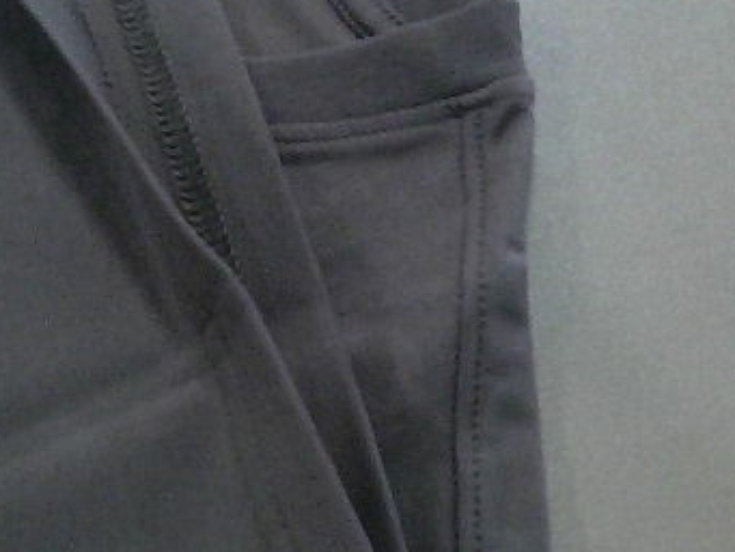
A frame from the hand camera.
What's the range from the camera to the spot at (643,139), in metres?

approximately 0.203 metres

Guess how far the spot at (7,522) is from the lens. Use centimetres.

approximately 17.2 centimetres

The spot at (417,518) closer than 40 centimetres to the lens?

yes

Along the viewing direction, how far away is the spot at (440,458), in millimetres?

approximately 177 millimetres

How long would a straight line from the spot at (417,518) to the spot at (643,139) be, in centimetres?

approximately 8.9 centimetres

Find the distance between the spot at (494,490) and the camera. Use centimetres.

approximately 17.5 centimetres

